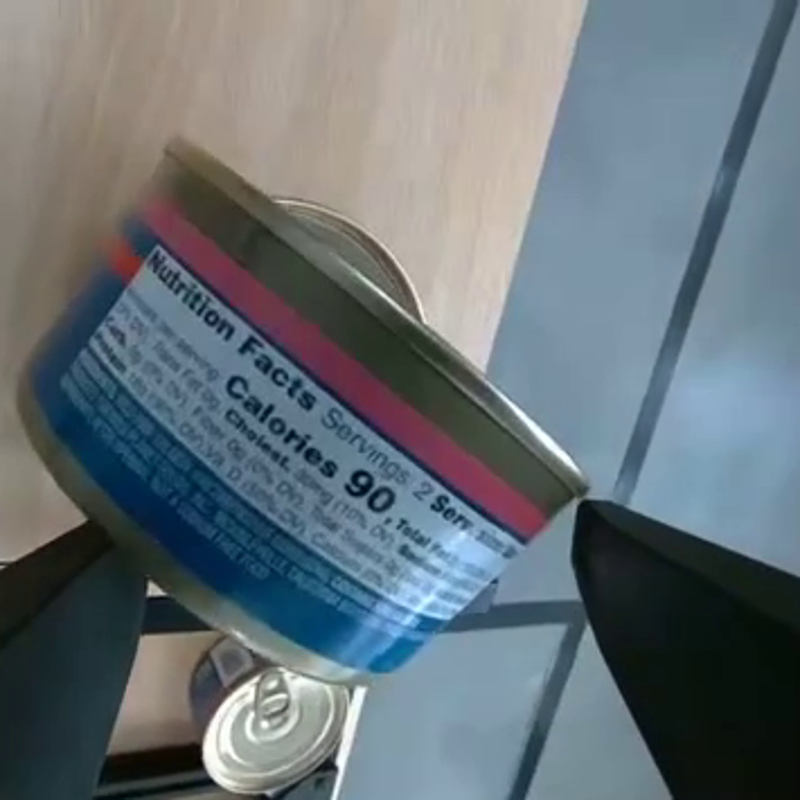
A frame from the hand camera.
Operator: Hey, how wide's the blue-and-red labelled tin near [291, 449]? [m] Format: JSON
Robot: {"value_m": 0.045}
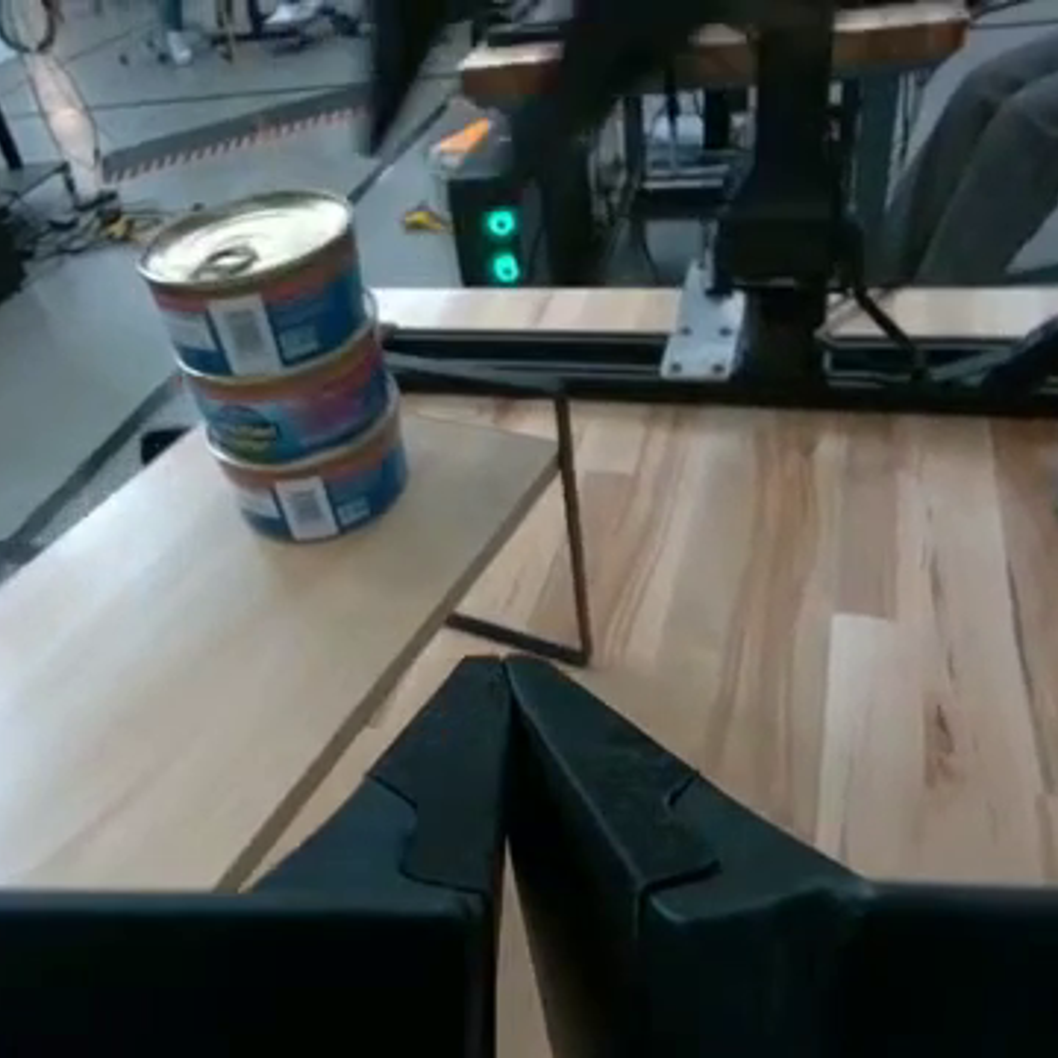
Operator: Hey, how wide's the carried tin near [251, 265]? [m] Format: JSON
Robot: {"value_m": 0.075}
